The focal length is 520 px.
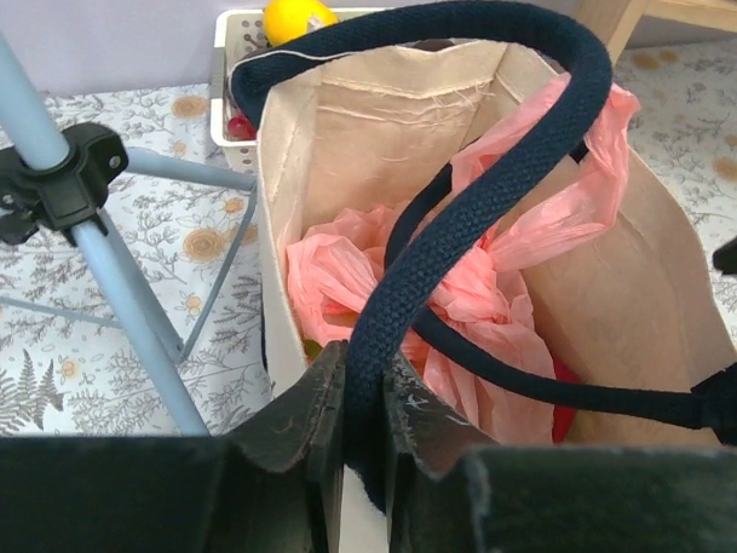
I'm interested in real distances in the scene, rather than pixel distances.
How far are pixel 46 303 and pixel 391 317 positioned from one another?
1.537 ft

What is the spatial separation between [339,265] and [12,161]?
0.512 ft

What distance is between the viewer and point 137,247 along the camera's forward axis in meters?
0.512

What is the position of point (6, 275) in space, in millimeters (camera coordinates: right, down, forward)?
(-341, -1, 487)

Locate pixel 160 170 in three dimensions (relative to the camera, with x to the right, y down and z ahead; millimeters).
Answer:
(-117, -60, 294)

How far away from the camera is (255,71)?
0.739 feet

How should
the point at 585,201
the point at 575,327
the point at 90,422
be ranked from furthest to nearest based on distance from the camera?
the point at 90,422
the point at 575,327
the point at 585,201

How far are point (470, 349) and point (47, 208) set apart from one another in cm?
20.0

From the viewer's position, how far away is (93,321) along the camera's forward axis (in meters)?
0.463

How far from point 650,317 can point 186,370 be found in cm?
35.9

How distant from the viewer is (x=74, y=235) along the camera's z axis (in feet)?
0.757

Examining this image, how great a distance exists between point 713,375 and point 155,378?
259mm

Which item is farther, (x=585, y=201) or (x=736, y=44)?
(x=736, y=44)

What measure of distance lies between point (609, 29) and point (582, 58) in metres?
0.385

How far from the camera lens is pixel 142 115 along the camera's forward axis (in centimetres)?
60.8

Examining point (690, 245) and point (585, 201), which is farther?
point (585, 201)

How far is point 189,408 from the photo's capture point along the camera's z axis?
274mm

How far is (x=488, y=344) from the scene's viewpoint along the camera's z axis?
0.932ft

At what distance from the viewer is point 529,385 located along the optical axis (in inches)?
9.43

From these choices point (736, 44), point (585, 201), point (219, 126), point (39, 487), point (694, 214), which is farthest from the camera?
point (736, 44)

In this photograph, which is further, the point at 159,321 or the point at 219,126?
the point at 219,126

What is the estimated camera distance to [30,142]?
214 mm

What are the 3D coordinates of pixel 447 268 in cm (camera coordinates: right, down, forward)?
(1.8, -0.2, 12.0)
